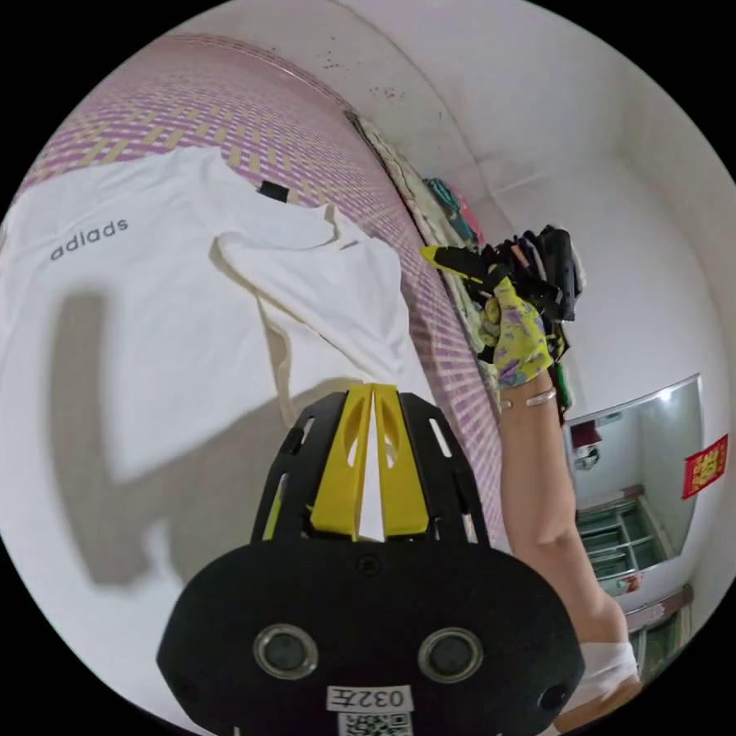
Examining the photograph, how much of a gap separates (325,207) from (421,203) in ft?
2.56

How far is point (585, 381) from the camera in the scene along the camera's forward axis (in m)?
1.50

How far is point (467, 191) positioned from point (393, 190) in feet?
5.61

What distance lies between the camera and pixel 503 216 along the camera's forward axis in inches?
71.93

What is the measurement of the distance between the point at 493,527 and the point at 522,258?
907 millimetres

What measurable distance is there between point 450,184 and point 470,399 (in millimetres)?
2240

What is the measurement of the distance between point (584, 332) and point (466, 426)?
206.3 centimetres

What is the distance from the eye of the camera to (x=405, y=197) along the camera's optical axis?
2.558ft

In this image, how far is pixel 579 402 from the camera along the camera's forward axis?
153.8cm

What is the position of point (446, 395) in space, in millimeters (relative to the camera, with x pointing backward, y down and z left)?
(-399, 49, -141)

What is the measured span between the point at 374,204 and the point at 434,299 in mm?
282

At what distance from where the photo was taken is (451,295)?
712 millimetres

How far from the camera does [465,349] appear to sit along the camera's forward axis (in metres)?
0.63

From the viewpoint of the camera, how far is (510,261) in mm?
716

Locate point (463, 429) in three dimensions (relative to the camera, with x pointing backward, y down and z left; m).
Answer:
(-0.413, 0.117, -0.185)

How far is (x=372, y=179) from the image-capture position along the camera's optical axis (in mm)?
597

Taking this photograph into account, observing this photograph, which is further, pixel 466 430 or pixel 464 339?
pixel 464 339

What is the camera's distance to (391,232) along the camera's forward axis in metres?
0.49

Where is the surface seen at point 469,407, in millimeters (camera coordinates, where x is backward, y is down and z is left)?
(-488, 87, -230)
